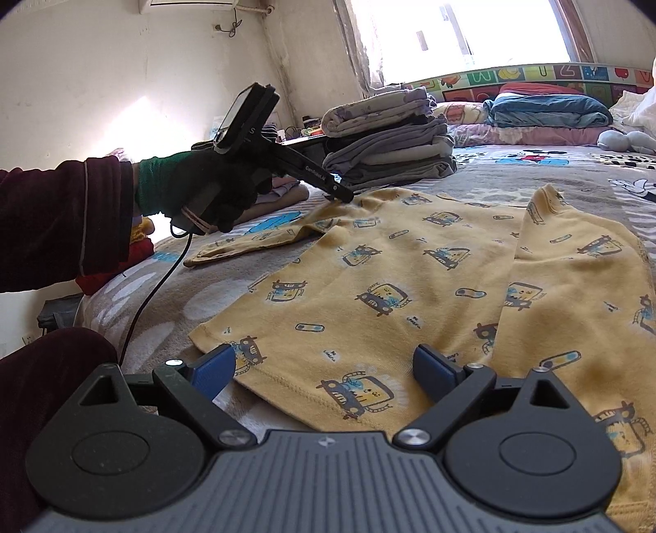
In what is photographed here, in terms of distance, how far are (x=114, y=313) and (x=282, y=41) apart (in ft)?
8.630

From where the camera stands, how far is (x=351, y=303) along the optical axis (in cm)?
20.1

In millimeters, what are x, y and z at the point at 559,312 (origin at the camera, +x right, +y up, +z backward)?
(116, -18, -118)

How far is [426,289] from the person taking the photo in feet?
0.620

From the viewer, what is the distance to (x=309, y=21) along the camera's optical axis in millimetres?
1751

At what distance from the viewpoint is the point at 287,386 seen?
147 millimetres

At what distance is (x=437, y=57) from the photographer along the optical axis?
4.760ft

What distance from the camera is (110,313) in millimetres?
343

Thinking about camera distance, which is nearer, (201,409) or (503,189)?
(201,409)

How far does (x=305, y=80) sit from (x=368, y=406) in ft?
8.431

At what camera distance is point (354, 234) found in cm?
30.9

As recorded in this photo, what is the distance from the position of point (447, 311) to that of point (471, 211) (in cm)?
18.0

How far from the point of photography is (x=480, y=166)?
558mm

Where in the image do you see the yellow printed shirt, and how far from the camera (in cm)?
[410, 295], 18.8 cm

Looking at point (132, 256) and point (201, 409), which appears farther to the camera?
point (132, 256)

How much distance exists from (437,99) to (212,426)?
195.2 cm

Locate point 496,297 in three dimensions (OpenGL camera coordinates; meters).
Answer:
(0.099, -0.012, -0.156)

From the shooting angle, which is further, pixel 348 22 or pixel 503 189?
pixel 348 22
